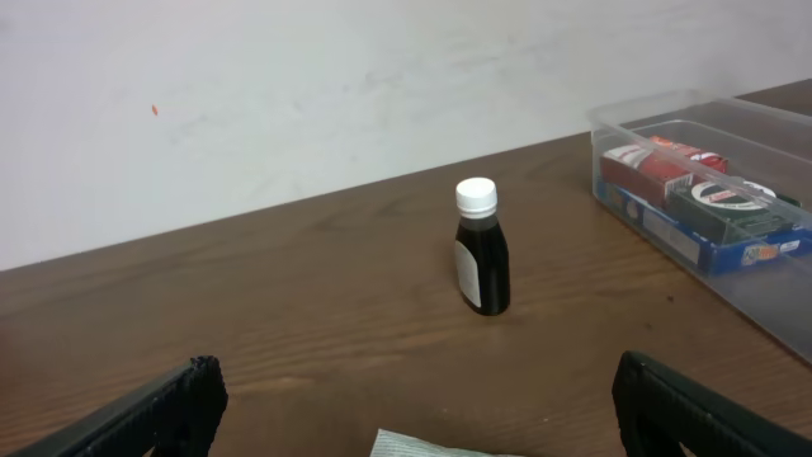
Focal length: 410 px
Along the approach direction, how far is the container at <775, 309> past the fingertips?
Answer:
around 15.2 cm
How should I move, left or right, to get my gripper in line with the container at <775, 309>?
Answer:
right
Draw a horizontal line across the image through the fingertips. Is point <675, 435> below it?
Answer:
yes
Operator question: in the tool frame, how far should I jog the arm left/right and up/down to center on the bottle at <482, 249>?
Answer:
right by 5.6 cm, then down by 8.0 cm
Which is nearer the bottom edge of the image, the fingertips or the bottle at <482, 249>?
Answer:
the fingertips
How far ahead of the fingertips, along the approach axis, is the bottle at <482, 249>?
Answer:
around 20.4 cm
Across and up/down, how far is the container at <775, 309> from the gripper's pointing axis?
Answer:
right by 24.6 cm, then down by 9.6 cm
